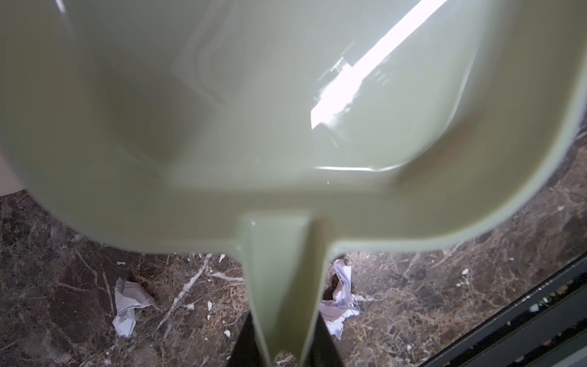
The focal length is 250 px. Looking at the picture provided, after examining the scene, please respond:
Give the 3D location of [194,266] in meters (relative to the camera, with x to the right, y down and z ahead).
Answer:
(-0.094, 0.073, 0.234)

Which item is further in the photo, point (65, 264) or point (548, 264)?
point (65, 264)

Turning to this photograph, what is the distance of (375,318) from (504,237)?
118 mm

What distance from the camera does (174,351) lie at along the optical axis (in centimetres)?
25.4

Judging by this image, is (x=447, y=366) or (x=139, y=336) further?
(x=139, y=336)

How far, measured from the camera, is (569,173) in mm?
186

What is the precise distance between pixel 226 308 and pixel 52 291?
19.4cm

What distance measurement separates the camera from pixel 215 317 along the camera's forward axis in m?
0.241

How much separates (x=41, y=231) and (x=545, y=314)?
0.460 m

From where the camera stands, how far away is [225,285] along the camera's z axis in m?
0.234

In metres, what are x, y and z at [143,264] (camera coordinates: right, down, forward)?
(-0.146, 0.073, 0.239)

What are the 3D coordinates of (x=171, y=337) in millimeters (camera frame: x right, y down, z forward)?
(-125, 146, 251)

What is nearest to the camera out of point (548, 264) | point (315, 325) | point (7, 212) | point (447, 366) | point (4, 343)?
point (315, 325)

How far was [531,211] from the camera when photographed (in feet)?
0.636

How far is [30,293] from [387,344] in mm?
371

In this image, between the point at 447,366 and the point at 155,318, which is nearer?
the point at 447,366

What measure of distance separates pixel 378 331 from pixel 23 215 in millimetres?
362

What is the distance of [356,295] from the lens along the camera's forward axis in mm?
222

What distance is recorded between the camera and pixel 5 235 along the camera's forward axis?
0.827 feet

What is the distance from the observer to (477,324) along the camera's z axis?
0.705 feet

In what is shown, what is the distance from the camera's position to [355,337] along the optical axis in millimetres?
229

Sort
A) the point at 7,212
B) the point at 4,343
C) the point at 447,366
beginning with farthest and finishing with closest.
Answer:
1. the point at 4,343
2. the point at 7,212
3. the point at 447,366

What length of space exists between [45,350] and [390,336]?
373mm
